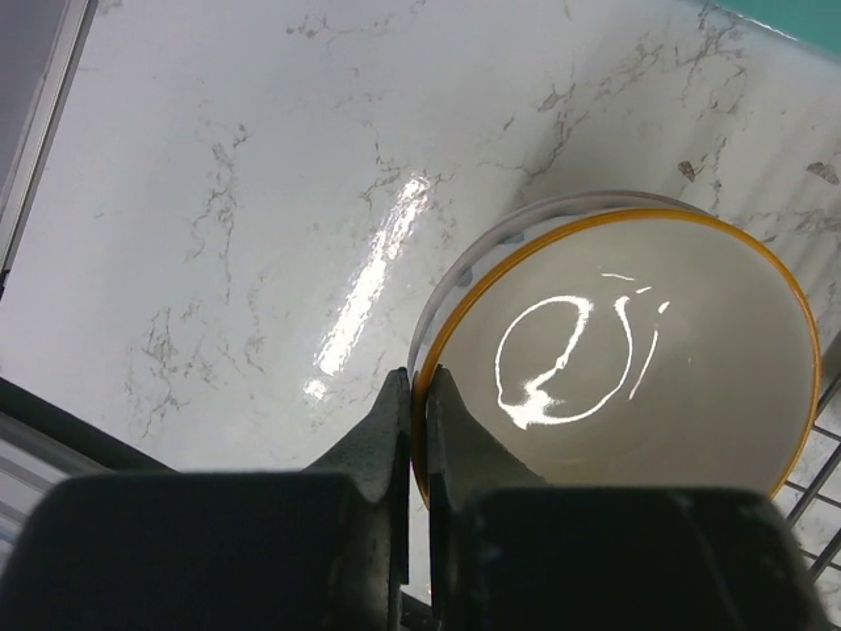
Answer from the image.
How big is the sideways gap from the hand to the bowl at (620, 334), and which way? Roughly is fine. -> right 6 centimetres
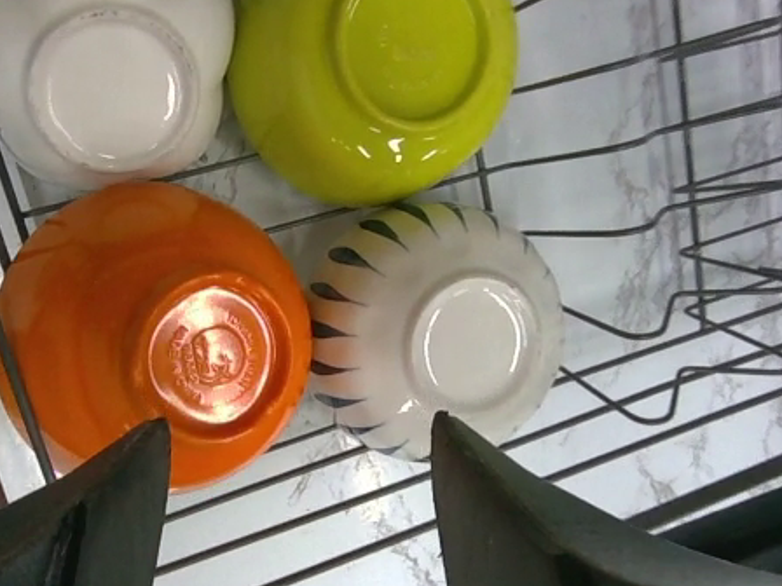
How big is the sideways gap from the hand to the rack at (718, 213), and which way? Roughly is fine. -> right 22 centimetres
